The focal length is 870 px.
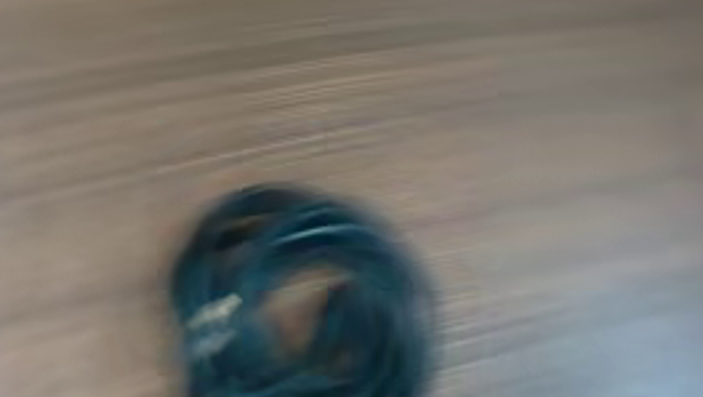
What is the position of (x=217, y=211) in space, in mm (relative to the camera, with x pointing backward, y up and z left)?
(-409, -6, 63)

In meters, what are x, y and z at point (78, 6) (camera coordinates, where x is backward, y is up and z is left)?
(-0.421, 0.096, 0.137)

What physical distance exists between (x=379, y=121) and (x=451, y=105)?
1.75 inches

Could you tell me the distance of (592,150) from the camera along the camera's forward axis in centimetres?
49.1

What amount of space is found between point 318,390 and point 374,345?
0.032m

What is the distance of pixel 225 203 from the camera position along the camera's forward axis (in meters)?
0.412

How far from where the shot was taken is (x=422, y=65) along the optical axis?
47.4cm

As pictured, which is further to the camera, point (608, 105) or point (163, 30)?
point (608, 105)

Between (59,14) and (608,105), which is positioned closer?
(59,14)

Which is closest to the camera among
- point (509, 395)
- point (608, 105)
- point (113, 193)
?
point (113, 193)

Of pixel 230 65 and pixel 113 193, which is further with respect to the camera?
pixel 230 65

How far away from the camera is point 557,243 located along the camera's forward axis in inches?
18.25

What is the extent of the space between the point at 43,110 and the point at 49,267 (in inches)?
2.95

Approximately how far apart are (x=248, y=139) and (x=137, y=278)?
3.43 inches

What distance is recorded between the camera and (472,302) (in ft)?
1.432

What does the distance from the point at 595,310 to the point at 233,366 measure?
0.626 ft

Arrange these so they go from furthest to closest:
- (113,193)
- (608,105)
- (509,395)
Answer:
(608,105) > (509,395) > (113,193)

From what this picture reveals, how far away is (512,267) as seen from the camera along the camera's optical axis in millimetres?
450

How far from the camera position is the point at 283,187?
424mm

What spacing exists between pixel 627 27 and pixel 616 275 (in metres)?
0.161

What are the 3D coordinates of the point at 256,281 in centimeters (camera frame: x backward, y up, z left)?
(-39.7, -3.6, 4.3)

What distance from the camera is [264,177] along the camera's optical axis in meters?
0.424

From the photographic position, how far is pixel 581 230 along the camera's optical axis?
0.470 metres
